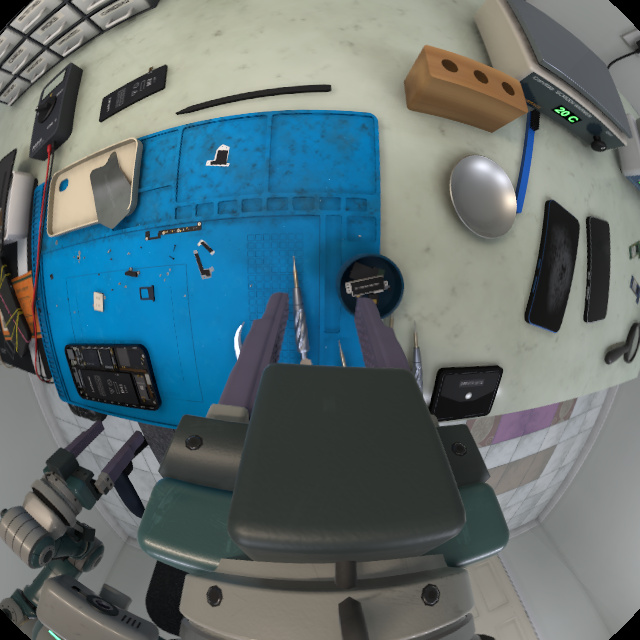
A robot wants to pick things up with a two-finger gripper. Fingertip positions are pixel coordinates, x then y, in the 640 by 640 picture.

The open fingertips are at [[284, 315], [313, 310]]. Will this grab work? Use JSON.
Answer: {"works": true}

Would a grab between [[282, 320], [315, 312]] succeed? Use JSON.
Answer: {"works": true}

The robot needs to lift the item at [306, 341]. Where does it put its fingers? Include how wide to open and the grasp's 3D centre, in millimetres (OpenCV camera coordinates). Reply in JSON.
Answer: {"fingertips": [[279, 310], [318, 306]], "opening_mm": 32, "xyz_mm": [-17, -9, 213]}

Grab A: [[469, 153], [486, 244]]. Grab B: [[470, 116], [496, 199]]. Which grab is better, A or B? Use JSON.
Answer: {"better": "A", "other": "slips"}

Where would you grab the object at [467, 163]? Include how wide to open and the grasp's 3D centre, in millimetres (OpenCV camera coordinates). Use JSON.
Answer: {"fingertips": [[461, 153], [495, 242]], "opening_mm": 90, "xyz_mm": [149, -114, 191]}

